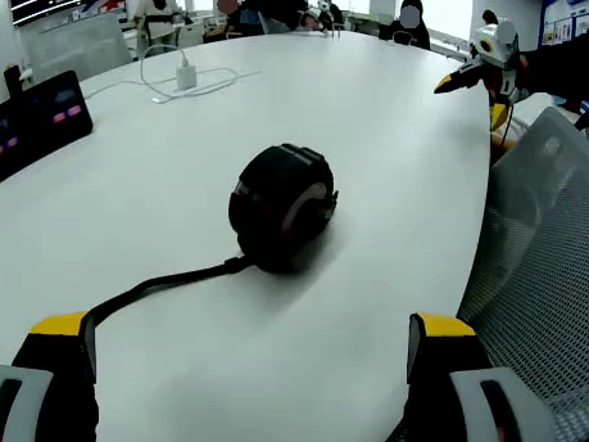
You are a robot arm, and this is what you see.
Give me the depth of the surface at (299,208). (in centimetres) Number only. 19
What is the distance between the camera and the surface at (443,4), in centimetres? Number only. 332
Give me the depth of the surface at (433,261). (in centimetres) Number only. 24
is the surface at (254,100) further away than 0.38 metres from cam Yep.
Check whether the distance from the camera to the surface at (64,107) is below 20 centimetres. Nope.
